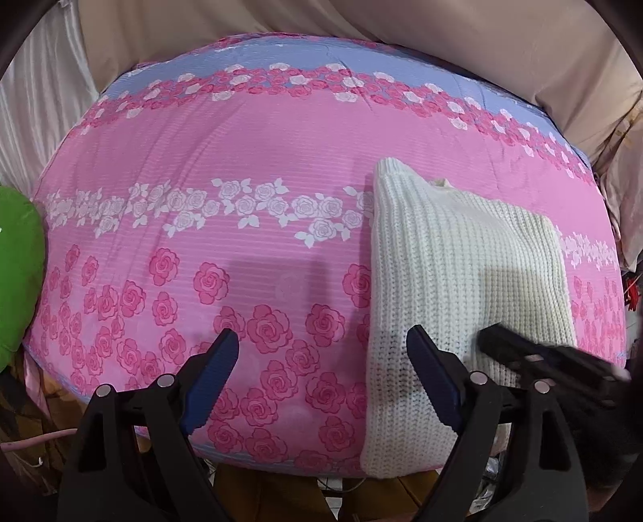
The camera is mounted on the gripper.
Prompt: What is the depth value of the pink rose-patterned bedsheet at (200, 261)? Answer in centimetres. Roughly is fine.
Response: 21 centimetres from the camera.

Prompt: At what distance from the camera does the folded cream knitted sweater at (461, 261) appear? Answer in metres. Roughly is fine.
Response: Depth: 0.16 metres.

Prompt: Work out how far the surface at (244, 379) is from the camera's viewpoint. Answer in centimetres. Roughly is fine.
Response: Somewhere near 18 centimetres.

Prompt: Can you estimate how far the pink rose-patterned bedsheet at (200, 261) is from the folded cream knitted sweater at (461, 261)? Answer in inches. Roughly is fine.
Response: Somewhere around 9 inches.

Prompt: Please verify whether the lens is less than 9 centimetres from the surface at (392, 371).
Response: No

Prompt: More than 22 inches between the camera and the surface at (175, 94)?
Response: No

